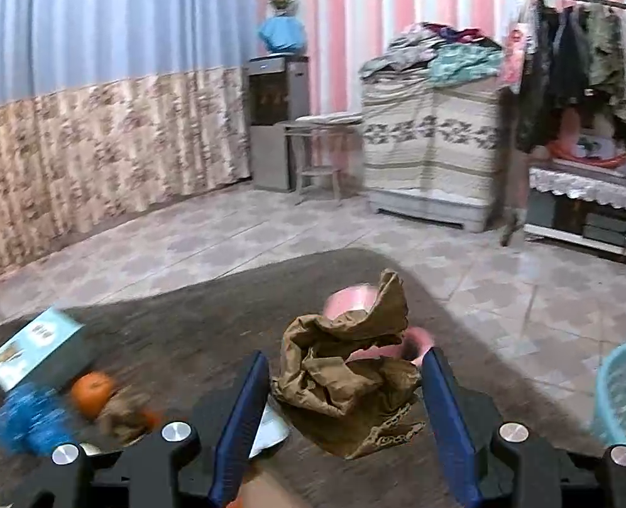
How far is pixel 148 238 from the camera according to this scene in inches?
84.57

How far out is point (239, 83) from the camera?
2.799 metres

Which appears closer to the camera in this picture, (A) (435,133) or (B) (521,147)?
(B) (521,147)

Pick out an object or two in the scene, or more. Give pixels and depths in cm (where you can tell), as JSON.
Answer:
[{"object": "teal box", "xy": [32, 347], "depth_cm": 31.2}, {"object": "crumpled brown paper bag", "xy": [344, 385], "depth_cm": 10.8}, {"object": "blue mesh ball", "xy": [28, 423]}]

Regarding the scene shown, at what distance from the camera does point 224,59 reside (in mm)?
2649

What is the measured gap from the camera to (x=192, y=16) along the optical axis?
2315 mm

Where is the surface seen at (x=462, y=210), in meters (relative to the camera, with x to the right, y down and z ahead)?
(0.798, -0.237, 1.973)

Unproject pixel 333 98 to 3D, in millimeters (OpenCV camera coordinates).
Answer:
(137, -1146, 2711)

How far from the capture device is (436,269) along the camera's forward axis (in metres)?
1.623

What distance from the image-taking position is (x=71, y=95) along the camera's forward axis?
6.179 feet

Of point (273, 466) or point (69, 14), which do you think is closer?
point (273, 466)

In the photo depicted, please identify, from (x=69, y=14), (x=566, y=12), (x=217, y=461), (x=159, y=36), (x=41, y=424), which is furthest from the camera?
(x=159, y=36)

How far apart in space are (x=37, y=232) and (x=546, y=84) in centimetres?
282.4

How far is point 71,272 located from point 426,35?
234.8 centimetres

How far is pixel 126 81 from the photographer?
214.1 cm

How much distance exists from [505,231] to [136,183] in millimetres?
2338

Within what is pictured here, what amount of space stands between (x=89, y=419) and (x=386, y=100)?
2.055 m

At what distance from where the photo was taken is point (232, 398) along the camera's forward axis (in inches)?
3.51
